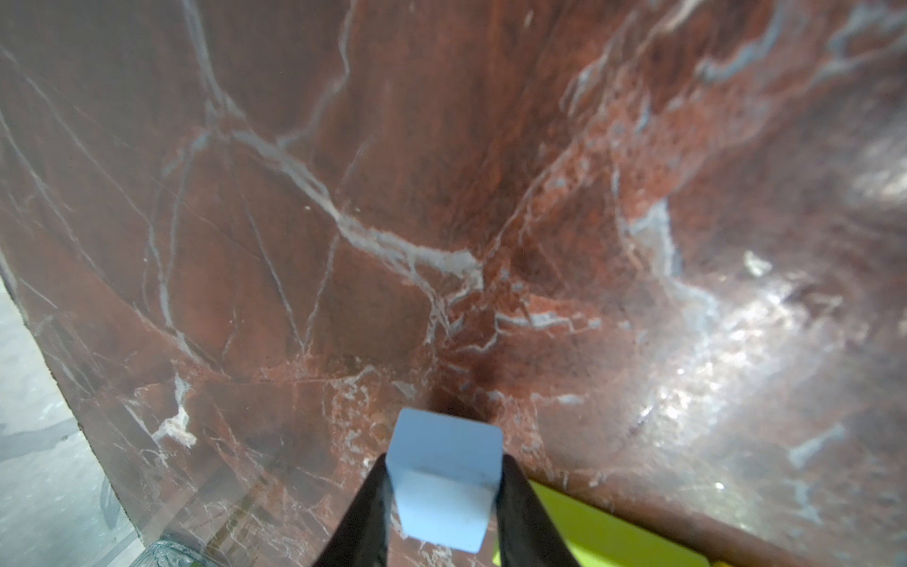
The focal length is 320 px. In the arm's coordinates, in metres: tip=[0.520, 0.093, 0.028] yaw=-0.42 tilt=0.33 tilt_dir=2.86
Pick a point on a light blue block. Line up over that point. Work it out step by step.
Light blue block: at (447, 442)
Going straight down, the gripper lands at: (445, 467)
Offset right in the picture ≈ 0.002 m
Offset up in the picture ≈ 0.017 m
Picture right, in the arm's axes = (cos(yaw), sin(yaw)) = (cos(-0.42), sin(-0.42)) = (0.913, -0.408)
Picture up, in the arm's axes = (-sin(yaw), cos(yaw)) = (0.408, 0.913)
Move = offset right × picture right + offset up × picture up = 0.002 × (0.913, -0.408) + 0.017 × (0.408, 0.913) = (0.009, 0.015) m
Target = tip + move = (0.520, 0.093) + (0.009, 0.015) = (0.529, 0.108) m
Distance to move = √(0.009² + 0.015²) = 0.017 m
Lined up already (within 0.02 m)? 0.017 < 0.02, so yes
